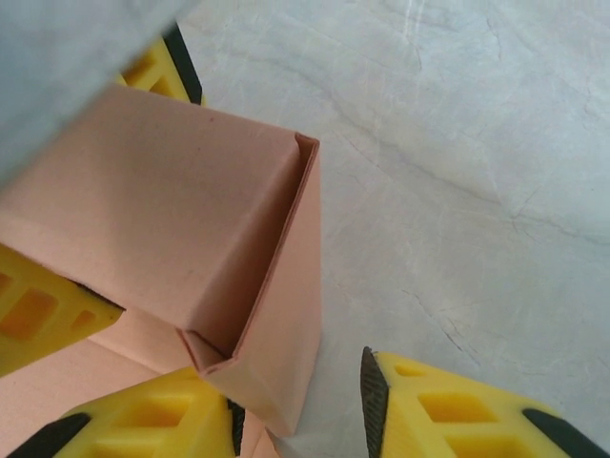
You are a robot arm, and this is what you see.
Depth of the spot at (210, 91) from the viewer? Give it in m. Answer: The spot at (210, 91) sits about 0.239 m away.
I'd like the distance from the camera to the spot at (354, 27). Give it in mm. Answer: It's roughly 274 mm from the lens.
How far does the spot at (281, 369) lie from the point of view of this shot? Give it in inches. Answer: I'd estimate 3.4 in.
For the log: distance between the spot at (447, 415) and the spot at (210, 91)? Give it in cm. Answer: The distance is about 22.6 cm.
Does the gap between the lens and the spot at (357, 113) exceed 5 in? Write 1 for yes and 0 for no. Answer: 1
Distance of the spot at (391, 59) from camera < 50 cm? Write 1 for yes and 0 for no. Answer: 1
